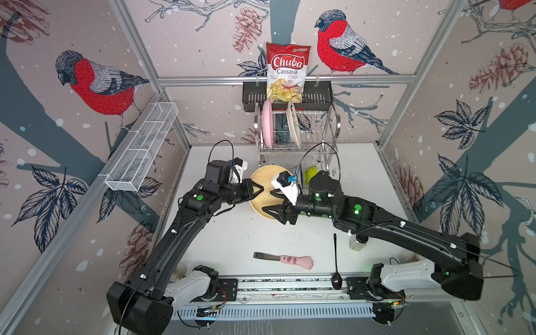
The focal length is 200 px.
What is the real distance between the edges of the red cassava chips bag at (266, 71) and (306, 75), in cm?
16.9
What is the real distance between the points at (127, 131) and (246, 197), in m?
0.552
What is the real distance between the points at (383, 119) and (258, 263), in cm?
100.5
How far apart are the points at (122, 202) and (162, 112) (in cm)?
42.8
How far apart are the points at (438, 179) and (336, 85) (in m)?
0.608
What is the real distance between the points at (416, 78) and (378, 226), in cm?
83.1
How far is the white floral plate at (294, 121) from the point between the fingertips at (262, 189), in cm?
34.1
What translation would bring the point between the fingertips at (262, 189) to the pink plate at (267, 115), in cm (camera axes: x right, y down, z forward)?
1.8, -26.1, -1.8
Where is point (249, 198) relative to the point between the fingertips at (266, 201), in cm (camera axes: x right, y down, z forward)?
-5.1, -0.9, 0.0
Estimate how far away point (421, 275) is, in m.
0.511
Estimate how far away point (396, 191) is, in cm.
104.8
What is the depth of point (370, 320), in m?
0.694
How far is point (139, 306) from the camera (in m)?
0.363
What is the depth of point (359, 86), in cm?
100.7
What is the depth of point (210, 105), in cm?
108.5
